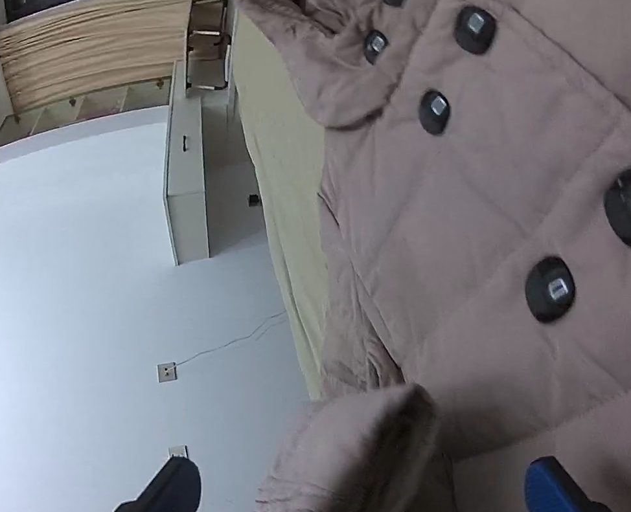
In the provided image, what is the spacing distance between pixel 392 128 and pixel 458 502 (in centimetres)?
20.4

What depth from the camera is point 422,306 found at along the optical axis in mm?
196

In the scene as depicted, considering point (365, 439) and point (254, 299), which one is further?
point (254, 299)

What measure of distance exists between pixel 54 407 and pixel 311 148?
1.667 m

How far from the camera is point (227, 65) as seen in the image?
2.009m

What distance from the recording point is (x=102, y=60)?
220.8 centimetres

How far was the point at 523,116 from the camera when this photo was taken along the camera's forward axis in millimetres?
122

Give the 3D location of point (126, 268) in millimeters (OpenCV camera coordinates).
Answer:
(-953, 24, 1861)

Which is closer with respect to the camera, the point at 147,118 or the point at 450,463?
the point at 450,463

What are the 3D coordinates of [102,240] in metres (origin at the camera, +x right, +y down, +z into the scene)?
(-1.145, -0.138, 1.943)

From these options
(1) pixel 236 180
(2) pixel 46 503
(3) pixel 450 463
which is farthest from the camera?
(1) pixel 236 180

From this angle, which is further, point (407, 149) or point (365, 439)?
point (407, 149)

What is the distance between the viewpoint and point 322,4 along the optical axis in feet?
0.876

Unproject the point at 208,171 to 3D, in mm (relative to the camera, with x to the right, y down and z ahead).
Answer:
(-644, -531, 2334)

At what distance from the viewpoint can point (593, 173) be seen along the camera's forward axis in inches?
3.78

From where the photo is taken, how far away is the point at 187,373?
5.226ft

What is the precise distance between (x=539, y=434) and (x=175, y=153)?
1873 mm

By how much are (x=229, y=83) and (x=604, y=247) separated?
2241 millimetres

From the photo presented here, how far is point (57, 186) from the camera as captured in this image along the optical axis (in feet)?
6.703

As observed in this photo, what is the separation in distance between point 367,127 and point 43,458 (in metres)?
1.819

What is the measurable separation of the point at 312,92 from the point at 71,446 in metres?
1.707

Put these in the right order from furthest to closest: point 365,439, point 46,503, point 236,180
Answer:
point 236,180, point 46,503, point 365,439

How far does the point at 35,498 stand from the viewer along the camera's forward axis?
1150 millimetres
